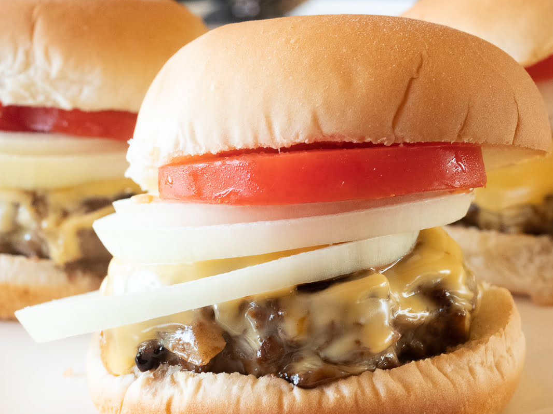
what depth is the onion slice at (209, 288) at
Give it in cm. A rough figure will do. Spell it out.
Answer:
thirty-four centimetres
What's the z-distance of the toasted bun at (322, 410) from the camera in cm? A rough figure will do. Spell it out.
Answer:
thirty-four centimetres
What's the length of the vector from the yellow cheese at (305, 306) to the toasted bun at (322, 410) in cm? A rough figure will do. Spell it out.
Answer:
three centimetres
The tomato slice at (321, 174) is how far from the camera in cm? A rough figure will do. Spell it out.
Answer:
thirty-four centimetres
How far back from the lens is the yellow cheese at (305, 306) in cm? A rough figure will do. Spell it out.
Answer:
thirty-five centimetres
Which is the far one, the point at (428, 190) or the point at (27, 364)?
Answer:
the point at (27, 364)
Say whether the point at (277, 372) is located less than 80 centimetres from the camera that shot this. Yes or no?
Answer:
yes
